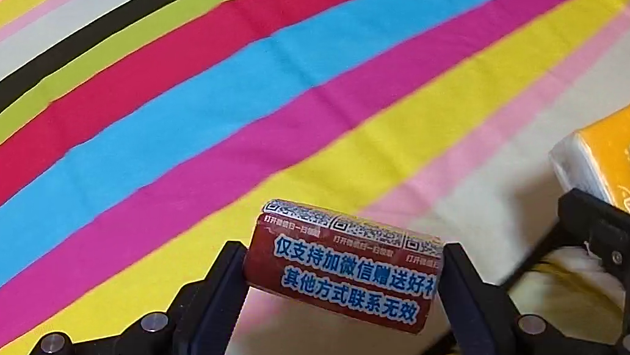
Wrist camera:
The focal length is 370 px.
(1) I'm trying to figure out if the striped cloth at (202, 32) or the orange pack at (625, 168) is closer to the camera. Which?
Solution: The orange pack
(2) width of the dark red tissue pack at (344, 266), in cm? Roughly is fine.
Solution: 3 cm
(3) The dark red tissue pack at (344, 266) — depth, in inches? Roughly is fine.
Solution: 4 in
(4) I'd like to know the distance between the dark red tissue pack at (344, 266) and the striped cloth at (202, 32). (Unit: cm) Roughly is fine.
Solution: 25 cm
